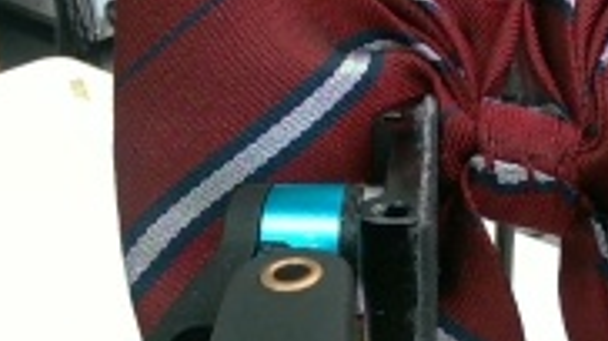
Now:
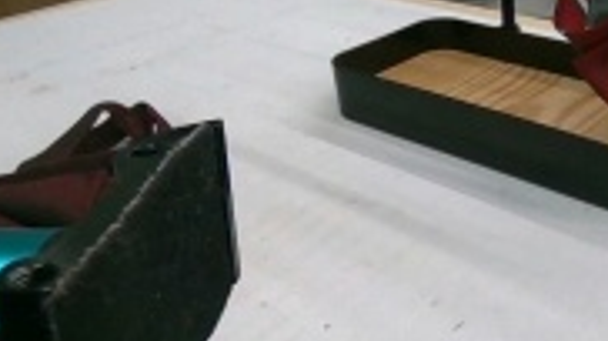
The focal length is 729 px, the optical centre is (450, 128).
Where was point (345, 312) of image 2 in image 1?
out of view
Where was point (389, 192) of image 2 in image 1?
out of view
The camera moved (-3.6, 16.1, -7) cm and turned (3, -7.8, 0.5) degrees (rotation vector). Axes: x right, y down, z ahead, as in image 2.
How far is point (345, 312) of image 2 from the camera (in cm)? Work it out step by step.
Same point in image 1: out of view, so can't triangulate
Depth by eye ≈ 25.1 cm
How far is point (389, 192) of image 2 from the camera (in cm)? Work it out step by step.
Same point in image 1: out of view, so can't triangulate
Depth by eye ≈ 32.4 cm
